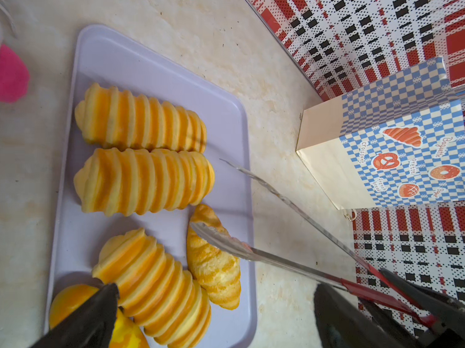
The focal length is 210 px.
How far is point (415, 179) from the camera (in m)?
0.466
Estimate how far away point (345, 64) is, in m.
0.656
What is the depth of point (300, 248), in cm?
47.0
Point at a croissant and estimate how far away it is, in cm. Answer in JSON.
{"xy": [120, 120], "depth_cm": 20.0}
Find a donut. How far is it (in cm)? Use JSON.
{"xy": [445, 172], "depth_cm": 42.6}
